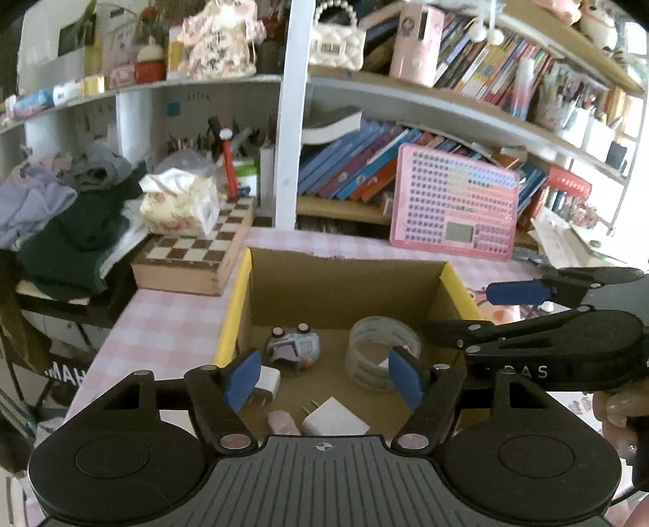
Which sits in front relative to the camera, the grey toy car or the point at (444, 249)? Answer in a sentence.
The grey toy car and the point at (444, 249) differ in depth, and the closer of them is the grey toy car.
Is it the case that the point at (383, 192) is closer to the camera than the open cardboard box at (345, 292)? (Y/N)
N
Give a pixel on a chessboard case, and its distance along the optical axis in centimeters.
(195, 256), 41.6 centimetres
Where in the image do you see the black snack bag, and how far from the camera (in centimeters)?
I can't spot any black snack bag.
